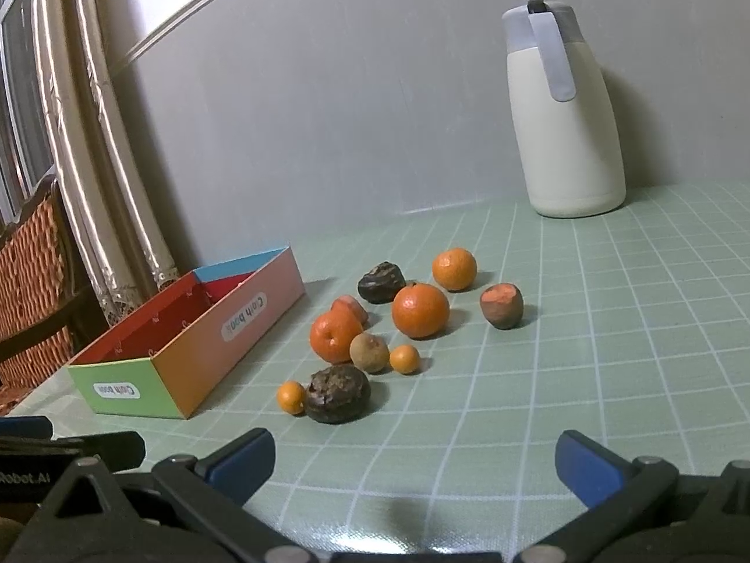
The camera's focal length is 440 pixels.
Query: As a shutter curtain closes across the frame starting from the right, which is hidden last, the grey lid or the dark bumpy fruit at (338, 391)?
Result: the dark bumpy fruit
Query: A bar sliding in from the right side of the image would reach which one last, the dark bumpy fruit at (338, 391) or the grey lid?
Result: the dark bumpy fruit
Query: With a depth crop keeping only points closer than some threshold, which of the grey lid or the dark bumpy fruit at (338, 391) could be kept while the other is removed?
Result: the dark bumpy fruit
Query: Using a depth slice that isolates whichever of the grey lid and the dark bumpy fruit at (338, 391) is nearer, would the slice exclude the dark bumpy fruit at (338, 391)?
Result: no
